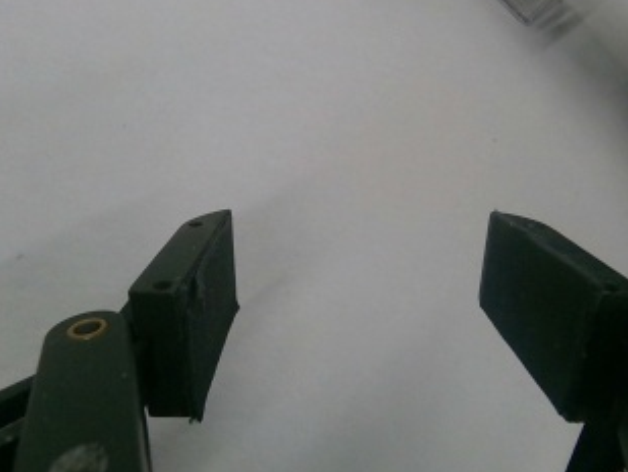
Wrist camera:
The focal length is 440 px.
> Distance of pixel (133, 145) from the lens?
16cm
> How far does the camera sit from pixel (27, 112)?
15cm
> Which of the two, pixel (190, 37) or pixel (102, 155), is further from the camera?
pixel (190, 37)
> how far is pixel (110, 377) from pixel (133, 145) in real life
12cm
> How far is pixel (179, 198) from me, looking through this camera?
16cm
> Pixel (110, 377) closer than pixel (295, 289)? (yes/no)
yes
> What's the spatial distance between pixel (27, 112) and pixel (190, 37)?
7cm
